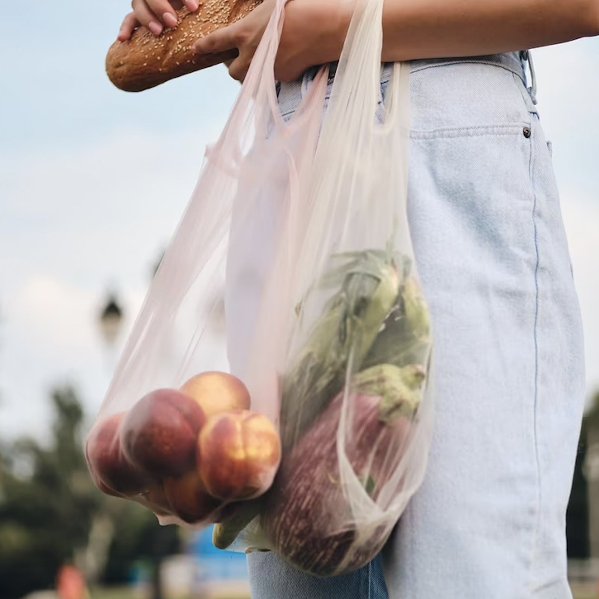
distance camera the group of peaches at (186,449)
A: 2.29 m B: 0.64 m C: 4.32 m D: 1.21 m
D
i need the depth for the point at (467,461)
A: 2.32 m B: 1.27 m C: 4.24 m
B
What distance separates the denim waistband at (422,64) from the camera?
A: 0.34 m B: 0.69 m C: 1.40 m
C
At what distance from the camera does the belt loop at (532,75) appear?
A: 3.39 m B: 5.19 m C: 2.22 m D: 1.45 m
D
